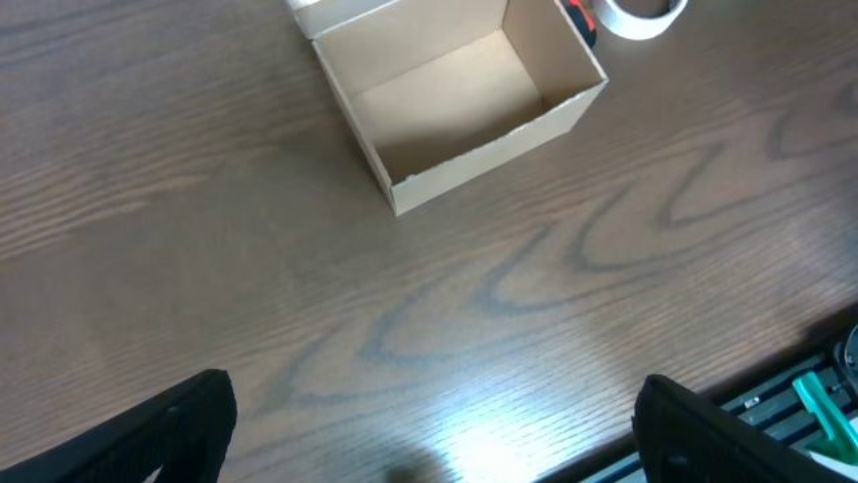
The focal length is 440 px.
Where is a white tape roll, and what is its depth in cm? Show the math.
Location: (636, 27)
Edge pixels: (599, 20), (675, 20)
Size in the image = 675 - 599 = 76 px
Real size ≈ 7.2 cm
Distance from the camera = focal length · real size / size in the image = 440 · 7.2 / 76 = 41.7 cm
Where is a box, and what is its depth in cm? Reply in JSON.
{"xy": [465, 78], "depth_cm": 44.0}
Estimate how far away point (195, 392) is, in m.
0.082
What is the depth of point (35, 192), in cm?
41.4
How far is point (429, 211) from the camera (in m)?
0.417
